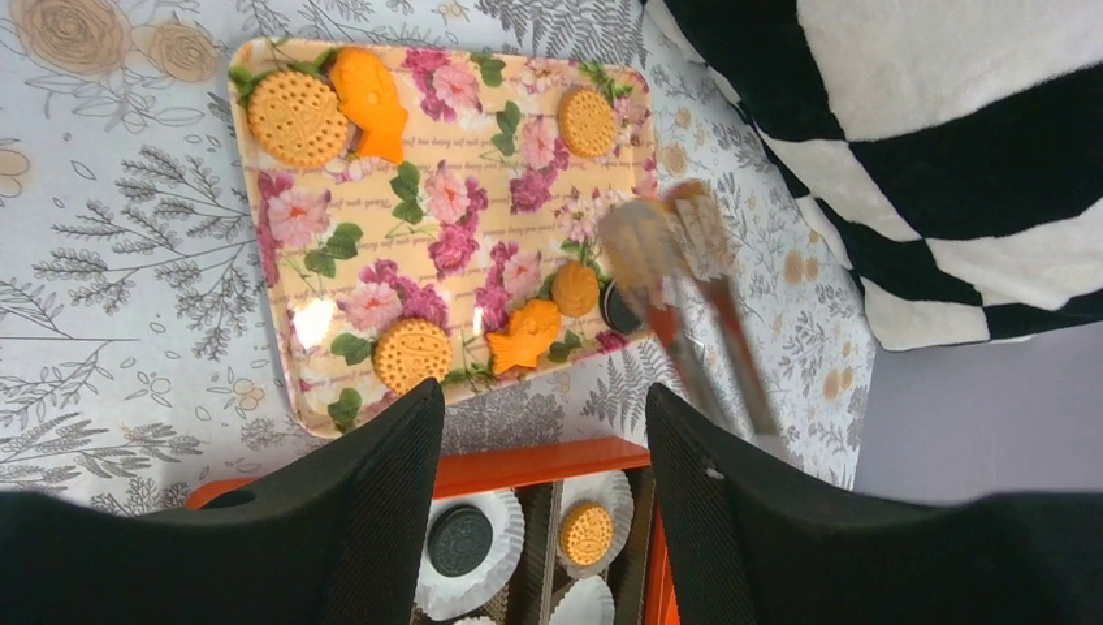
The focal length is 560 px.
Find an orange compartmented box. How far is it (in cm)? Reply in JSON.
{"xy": [530, 472], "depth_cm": 36.4}
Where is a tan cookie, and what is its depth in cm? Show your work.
Position in the image: (297, 117)
Opposite edges: (286, 163), (308, 76)
Apparent size = √((308 - 286)² + (163 - 76)²) = 90 px
Physical size ≈ 4.7 cm
Depth = focal length · physical size / apparent size = 560 · 4.7 / 90 = 29.2 cm
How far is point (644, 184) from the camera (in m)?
0.452
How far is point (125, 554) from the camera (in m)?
0.043
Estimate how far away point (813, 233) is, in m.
0.639
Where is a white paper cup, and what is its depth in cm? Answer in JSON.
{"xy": [446, 595], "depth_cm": 37.5}
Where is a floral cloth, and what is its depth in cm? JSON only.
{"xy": [143, 404], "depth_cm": 27.2}
